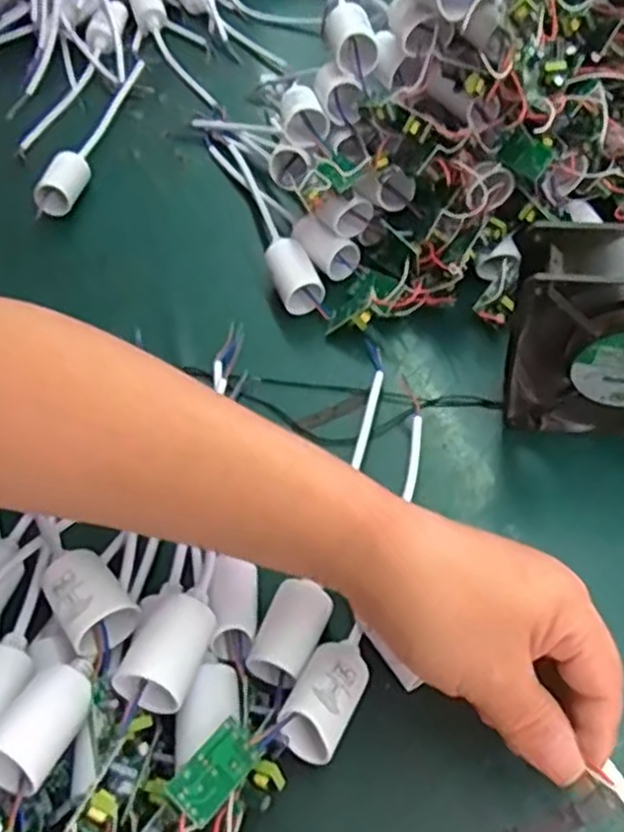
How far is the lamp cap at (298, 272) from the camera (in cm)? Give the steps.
Opposite edges: (277, 237), (314, 311)
Real span ≈ 5.4 cm
Span in pixels = √((314 − 277)² + (311 − 237)²) = 83 px
Focal length ≈ 750 px
Distance = focal length × real span / span in pixels = 750 × 5.4 / 83 = 48.8 cm
